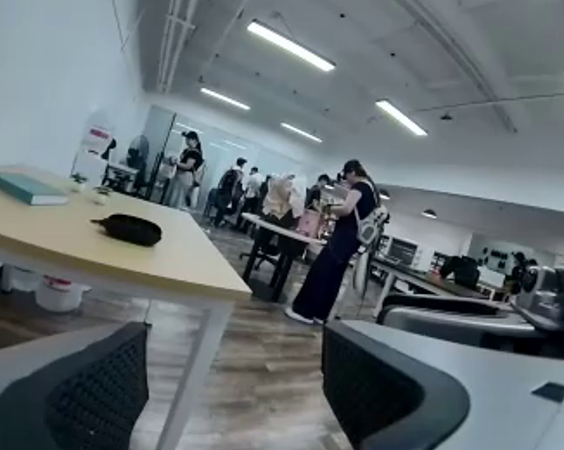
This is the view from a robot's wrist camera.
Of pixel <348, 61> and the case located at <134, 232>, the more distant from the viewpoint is pixel <348, 61>.
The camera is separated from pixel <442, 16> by 222 cm.
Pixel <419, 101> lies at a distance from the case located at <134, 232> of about 550 cm.
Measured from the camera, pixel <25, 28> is 61 cm away.
